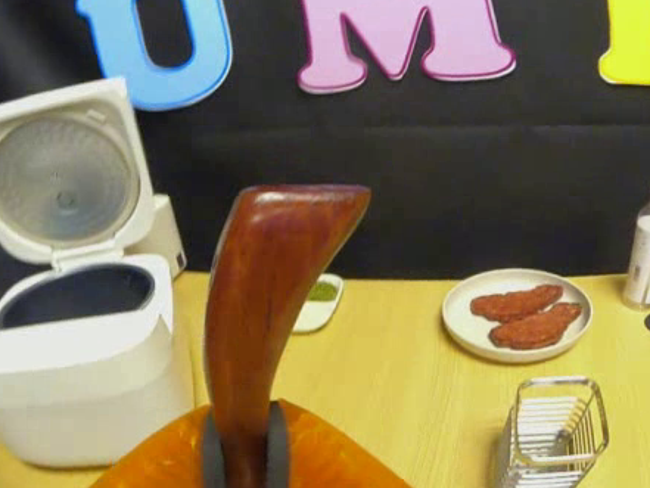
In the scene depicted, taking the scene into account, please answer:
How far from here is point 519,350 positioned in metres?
0.536

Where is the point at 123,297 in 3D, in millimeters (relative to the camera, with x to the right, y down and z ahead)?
(-239, 77, 531)

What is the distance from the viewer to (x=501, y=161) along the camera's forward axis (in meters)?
0.758

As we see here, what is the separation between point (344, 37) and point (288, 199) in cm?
71.6

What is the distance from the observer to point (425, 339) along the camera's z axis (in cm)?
60.3

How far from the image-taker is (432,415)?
0.473m

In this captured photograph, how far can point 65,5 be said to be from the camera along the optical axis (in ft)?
2.366

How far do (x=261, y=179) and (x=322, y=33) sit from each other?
1.040ft

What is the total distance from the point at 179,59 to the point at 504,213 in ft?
2.173

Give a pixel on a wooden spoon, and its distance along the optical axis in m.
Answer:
(261, 302), 0.104 m

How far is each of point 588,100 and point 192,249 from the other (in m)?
0.822

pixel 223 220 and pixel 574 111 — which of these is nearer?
pixel 574 111

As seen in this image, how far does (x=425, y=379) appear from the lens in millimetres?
531

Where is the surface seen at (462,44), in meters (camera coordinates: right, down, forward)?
(0.235, -0.353, 0.684)

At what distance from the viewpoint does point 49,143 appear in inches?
19.09

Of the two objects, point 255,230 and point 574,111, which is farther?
point 574,111

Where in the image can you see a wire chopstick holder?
(549, 443)

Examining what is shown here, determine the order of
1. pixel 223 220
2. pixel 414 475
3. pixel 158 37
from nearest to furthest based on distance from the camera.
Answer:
1. pixel 414 475
2. pixel 158 37
3. pixel 223 220

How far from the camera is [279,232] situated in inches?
3.93
